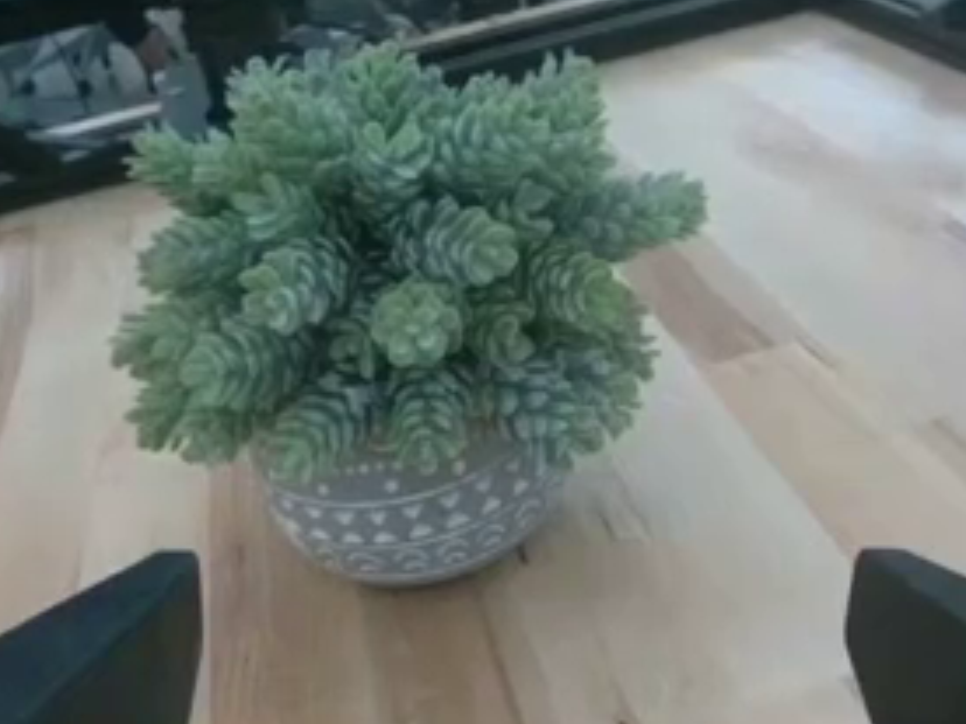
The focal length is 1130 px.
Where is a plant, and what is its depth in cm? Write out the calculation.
Pixel: (397, 309)
Opposite edges: (144, 249), (619, 282)
Span in the image = √((619 − 144)² + (282 − 249)²) = 476 px
Physical span ≈ 12.0 cm
Distance = focal length × physical span / span in the image = 1130 × 12.0 / 476 = 28.5 cm
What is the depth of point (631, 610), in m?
0.303
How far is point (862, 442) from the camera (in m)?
0.344
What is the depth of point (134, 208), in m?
0.662
